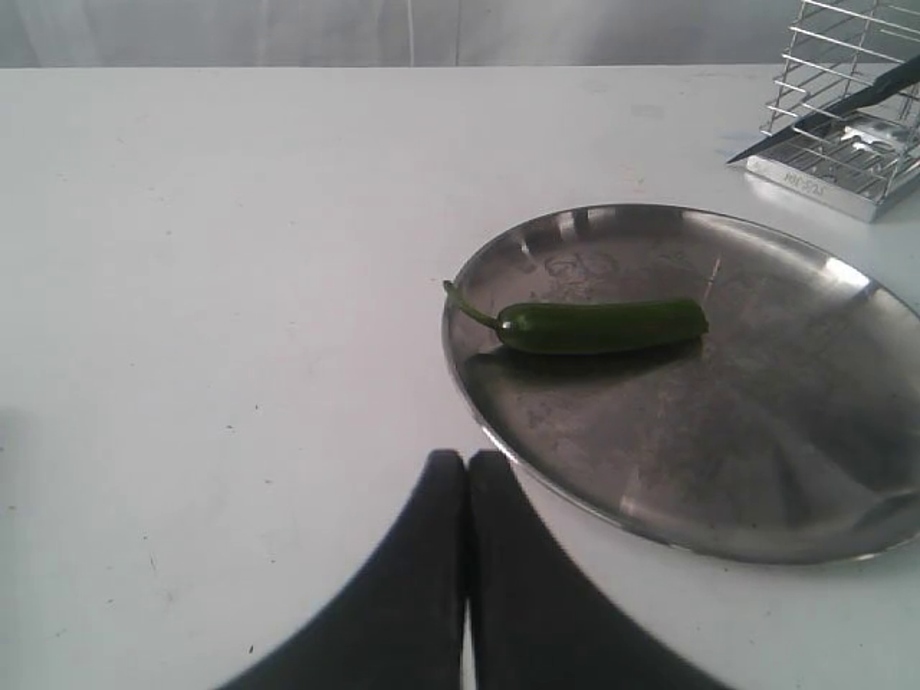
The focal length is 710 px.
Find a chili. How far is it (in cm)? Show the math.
Position in the image: (597, 325)
Opposite edges: (466, 315), (703, 333)
Size in pixels = √((703 - 466)² + (333 - 315)²) = 238 px
Real size ≈ 12.6 cm
Depth = focal length · real size / size in pixels = 710 · 12.6 / 238 = 37.6 cm
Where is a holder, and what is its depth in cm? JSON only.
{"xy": [848, 137], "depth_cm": 58.1}
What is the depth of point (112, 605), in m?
0.254
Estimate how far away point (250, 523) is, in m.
0.281
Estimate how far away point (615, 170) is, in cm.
53.9
